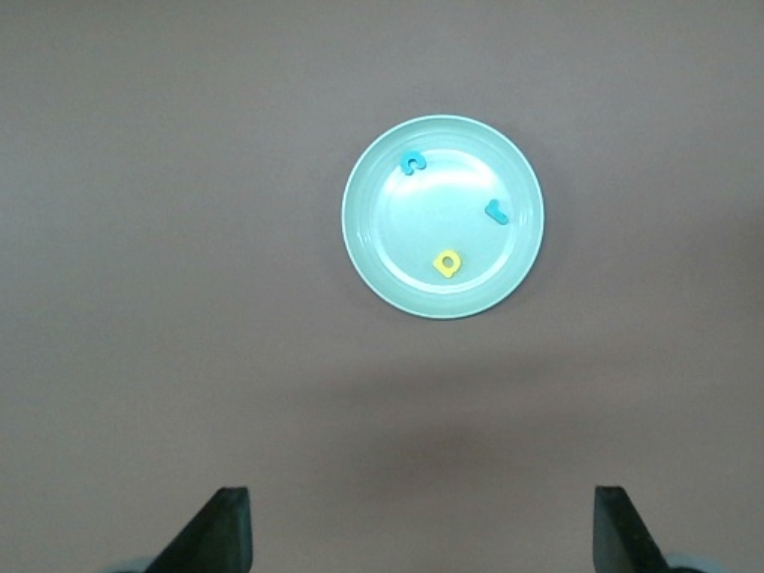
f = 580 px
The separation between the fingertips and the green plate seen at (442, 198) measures 443 mm.
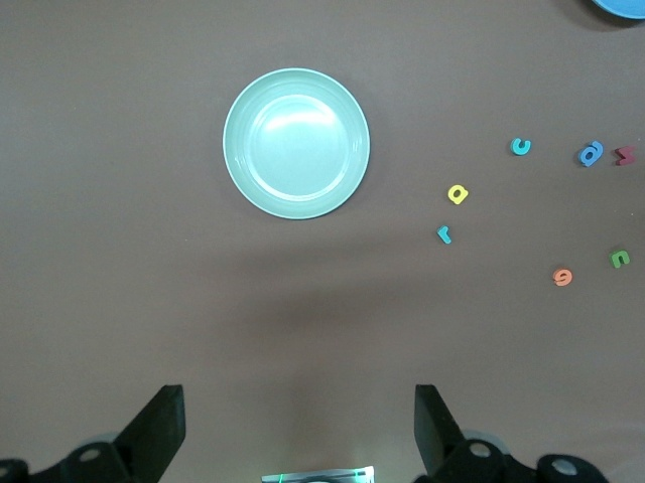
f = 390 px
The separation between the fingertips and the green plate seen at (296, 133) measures 432 mm.
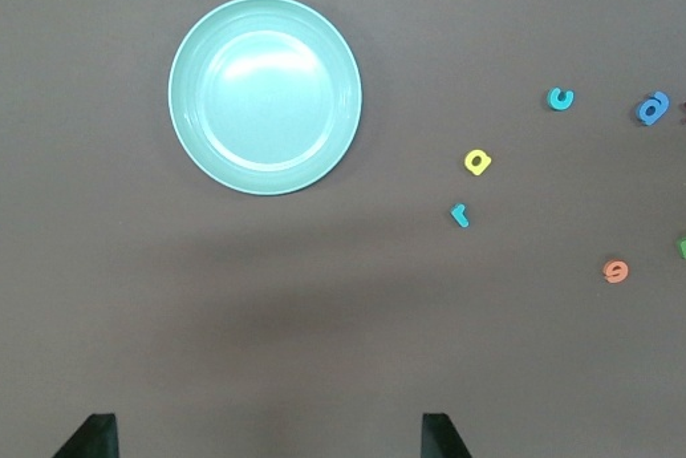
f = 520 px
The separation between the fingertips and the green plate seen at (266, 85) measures 431 mm.
